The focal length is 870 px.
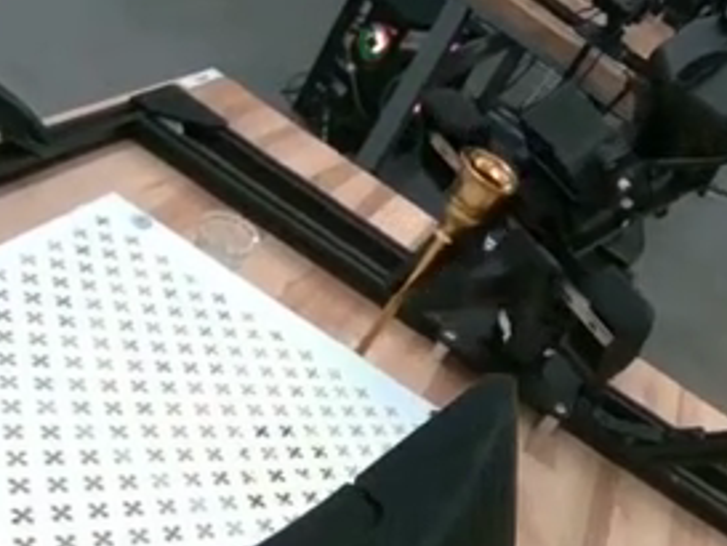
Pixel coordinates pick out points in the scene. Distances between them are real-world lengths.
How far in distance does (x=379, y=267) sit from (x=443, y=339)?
89 mm

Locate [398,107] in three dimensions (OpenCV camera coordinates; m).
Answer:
(0.090, -0.396, 2.102)

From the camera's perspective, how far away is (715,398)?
2744mm

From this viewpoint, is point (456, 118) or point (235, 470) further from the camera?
point (456, 118)

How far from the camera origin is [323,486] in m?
0.37

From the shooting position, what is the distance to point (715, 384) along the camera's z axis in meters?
2.81

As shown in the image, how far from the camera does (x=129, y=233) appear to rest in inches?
17.52

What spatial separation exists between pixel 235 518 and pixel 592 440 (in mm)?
459

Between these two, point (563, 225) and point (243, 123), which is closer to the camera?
point (563, 225)

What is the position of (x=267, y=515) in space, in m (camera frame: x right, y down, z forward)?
(-0.035, 0.094, 0.349)

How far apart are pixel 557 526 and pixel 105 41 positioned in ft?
8.05

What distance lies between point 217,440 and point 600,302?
14.06 inches

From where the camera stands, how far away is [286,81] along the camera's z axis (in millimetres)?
3099

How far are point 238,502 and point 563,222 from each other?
0.817 feet

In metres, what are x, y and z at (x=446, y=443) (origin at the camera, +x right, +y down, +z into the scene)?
(0.008, 0.016, 0.084)

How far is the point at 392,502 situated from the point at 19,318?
333 millimetres

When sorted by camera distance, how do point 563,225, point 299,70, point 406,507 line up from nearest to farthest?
1. point 406,507
2. point 563,225
3. point 299,70

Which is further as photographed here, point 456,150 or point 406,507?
point 456,150

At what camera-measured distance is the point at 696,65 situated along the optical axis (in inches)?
19.26

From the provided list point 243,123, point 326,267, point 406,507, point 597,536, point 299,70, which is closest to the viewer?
point 406,507

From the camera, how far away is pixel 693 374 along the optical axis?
2.81 meters

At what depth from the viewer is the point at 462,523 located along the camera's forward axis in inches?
2.79

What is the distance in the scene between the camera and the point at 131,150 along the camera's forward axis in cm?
76.2
